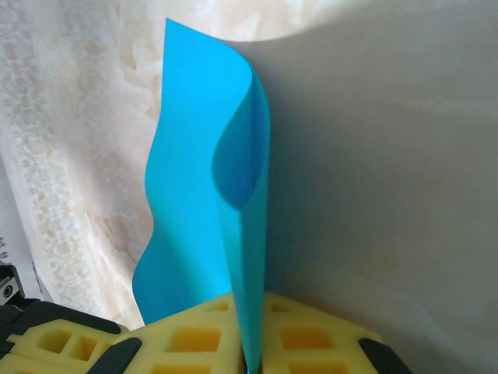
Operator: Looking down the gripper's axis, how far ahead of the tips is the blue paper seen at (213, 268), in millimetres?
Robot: Approximately 20 mm
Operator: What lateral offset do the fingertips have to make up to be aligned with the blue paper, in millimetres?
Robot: Left by 14 mm
